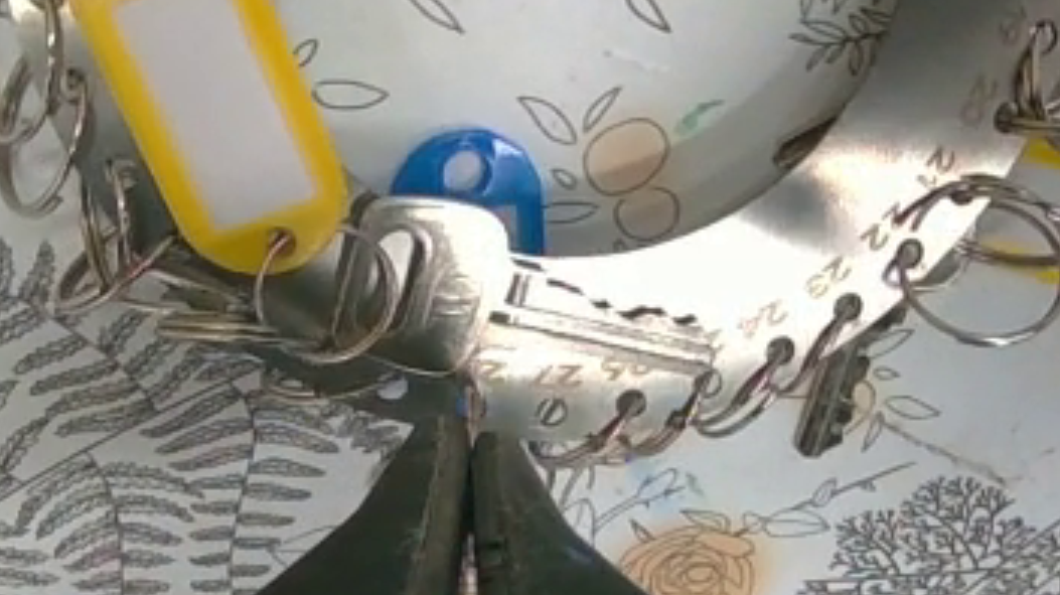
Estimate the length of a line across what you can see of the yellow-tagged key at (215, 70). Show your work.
Physical size ≈ 2.1 cm
Edge pixels: (124, 114), (285, 38)
Size in the image = sqrt((285 - 124)^2 + (114 - 38)^2) = 178 px
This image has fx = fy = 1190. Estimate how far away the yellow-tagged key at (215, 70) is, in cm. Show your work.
Distance from the camera = focal length * physical size / size in the image = 1190 * 2.1 / 178 = 14.0 cm
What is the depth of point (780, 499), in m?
0.206
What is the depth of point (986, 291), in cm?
19.3
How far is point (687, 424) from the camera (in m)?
0.168
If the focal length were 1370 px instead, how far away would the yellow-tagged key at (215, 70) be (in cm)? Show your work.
Distance from the camera = focal length * physical size / size in the image = 1370 * 2.1 / 178 = 16.2 cm
